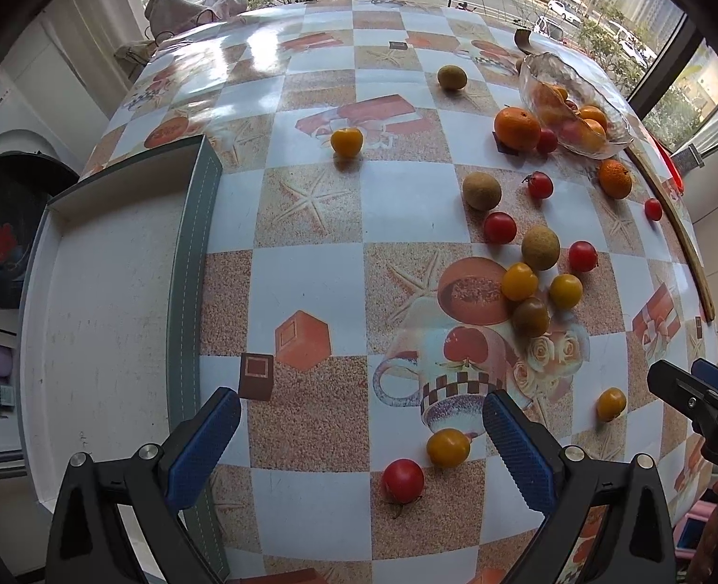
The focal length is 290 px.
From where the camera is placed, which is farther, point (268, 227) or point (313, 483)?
point (268, 227)

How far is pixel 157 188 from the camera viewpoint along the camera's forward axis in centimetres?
18.0

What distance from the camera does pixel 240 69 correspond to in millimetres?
228

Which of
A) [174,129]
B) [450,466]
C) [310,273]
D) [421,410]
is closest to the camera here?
[450,466]

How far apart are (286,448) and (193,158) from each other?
19.9 cm

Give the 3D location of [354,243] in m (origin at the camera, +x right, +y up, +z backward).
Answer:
(-0.002, 0.028, -0.167)

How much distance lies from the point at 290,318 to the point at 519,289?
5.03 inches

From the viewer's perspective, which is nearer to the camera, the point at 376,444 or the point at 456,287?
the point at 376,444

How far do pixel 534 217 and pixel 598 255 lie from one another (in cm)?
6.6

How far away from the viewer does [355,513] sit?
12.5 centimetres

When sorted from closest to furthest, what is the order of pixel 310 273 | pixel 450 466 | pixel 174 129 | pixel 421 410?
pixel 450 466
pixel 421 410
pixel 310 273
pixel 174 129

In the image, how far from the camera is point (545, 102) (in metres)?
0.168

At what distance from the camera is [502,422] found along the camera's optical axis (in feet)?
0.288

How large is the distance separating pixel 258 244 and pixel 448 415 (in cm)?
14.7

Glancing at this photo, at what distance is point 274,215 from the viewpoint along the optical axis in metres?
0.173

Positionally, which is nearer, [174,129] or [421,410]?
[421,410]

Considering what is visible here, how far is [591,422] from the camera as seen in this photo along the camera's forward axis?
13.4 cm

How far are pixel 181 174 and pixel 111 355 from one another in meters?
0.141

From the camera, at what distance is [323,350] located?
5.92 inches

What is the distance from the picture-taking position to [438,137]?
0.632 feet

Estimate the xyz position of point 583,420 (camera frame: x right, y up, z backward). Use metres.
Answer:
(0.148, -0.082, -0.135)

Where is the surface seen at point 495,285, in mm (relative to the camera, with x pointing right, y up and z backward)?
(81, 4, -160)

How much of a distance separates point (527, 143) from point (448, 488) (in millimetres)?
240
